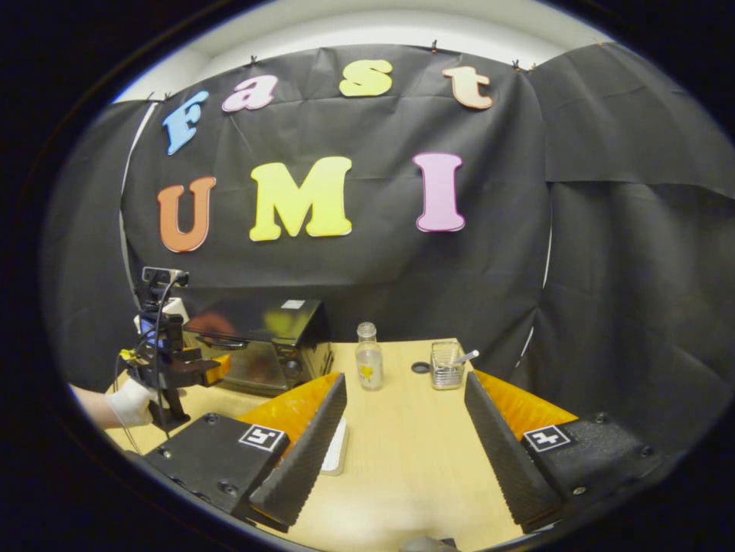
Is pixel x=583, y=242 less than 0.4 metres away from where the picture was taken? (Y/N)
N.
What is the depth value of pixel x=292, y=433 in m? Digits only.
0.077
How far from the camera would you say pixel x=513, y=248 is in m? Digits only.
0.767
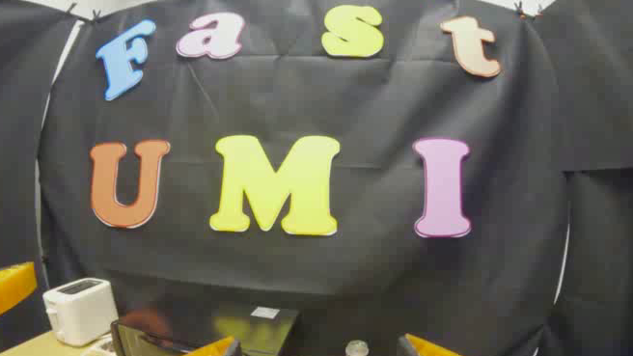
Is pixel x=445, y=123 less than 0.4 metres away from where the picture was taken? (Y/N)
N.
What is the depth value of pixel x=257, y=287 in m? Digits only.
0.786
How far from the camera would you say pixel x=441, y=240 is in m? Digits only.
0.775
